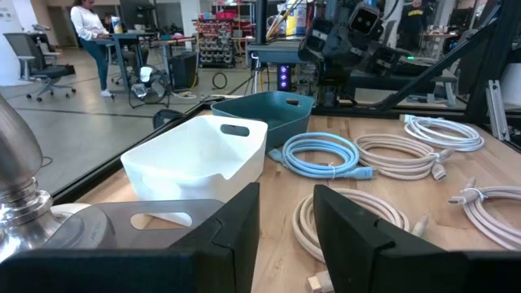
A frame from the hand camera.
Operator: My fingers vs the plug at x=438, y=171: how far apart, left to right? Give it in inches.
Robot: Right: 8.6 inches
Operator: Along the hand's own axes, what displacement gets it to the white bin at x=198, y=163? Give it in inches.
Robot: Left: 4.3 inches; down: 4.1 inches; forward: 10.9 inches
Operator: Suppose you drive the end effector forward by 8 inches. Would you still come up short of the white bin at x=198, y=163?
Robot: Yes
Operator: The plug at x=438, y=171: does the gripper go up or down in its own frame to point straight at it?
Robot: Down
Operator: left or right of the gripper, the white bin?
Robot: Left
